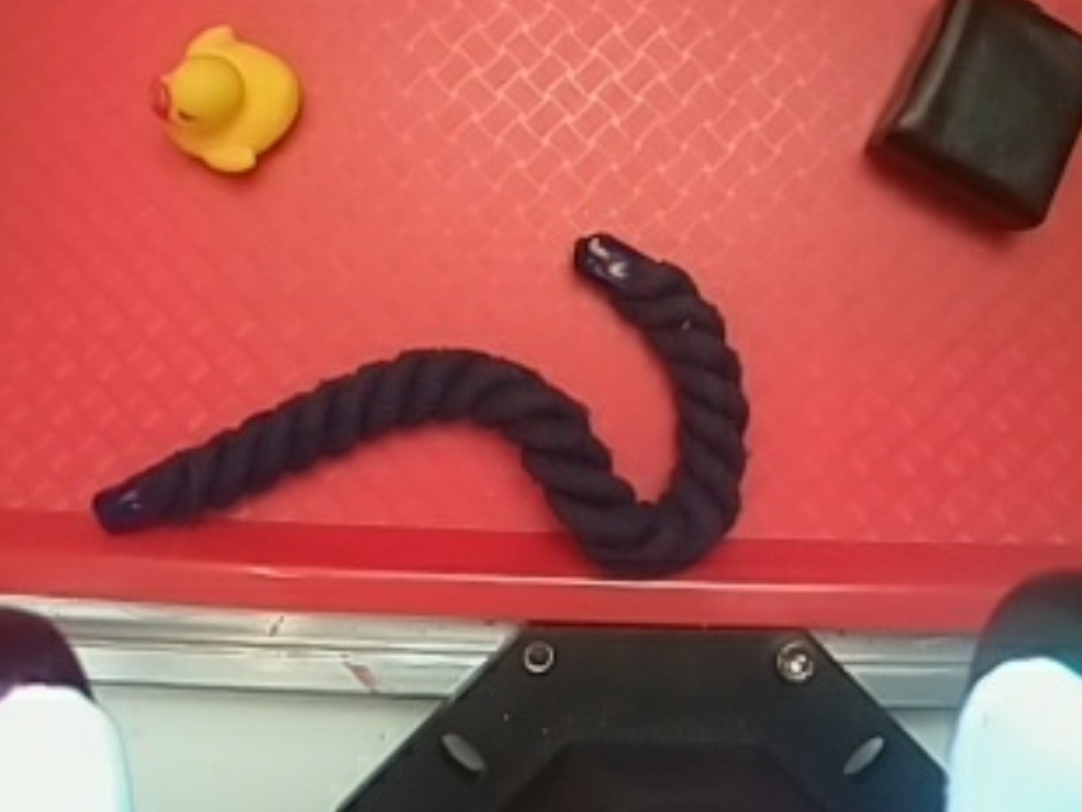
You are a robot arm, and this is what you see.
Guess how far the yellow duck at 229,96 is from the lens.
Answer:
About 281 mm
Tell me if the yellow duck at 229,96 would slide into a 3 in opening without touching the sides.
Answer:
Yes
